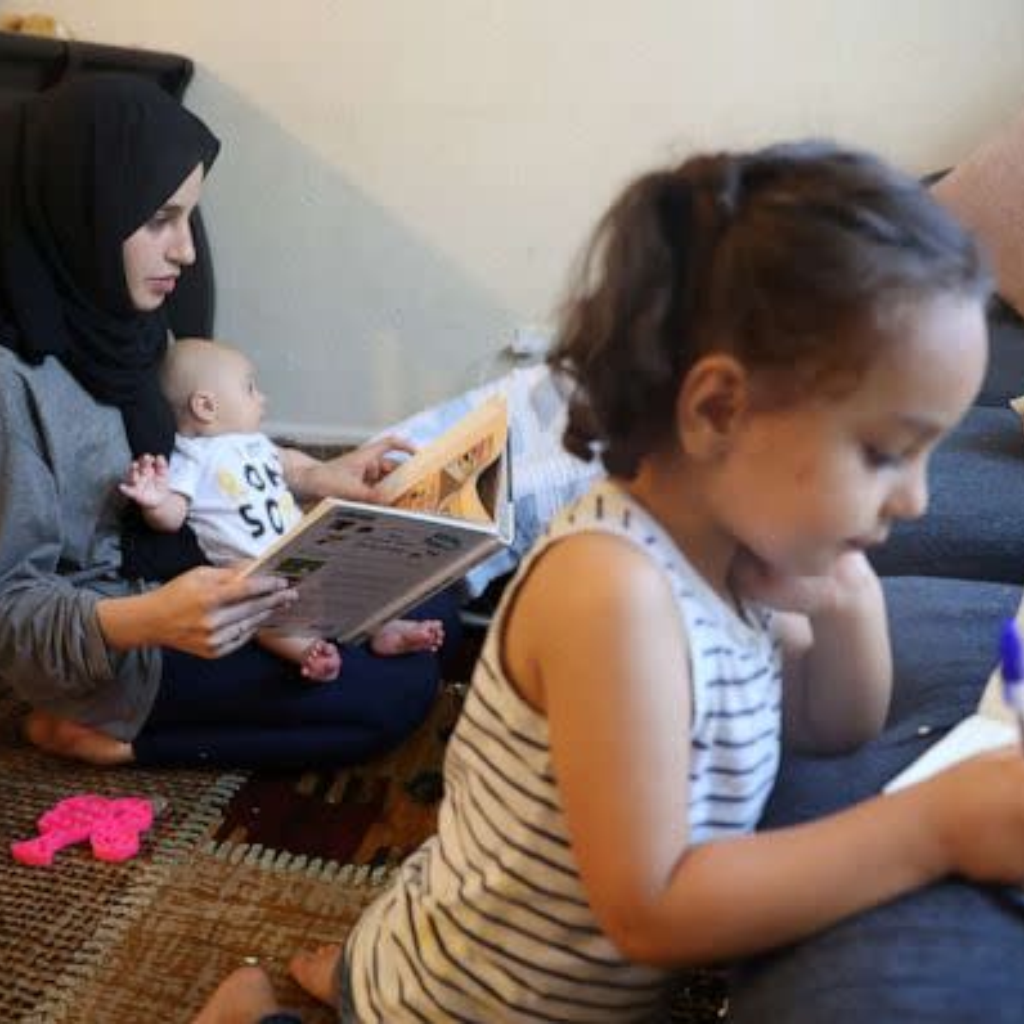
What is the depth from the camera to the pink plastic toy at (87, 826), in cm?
129.3
